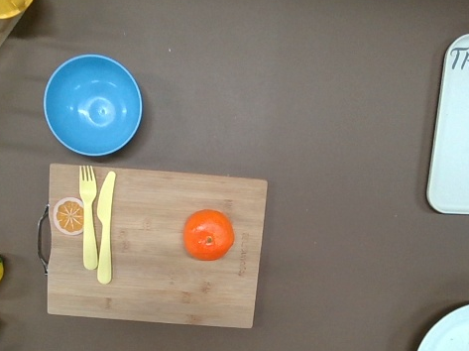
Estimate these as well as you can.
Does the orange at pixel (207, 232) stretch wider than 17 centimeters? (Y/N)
N.

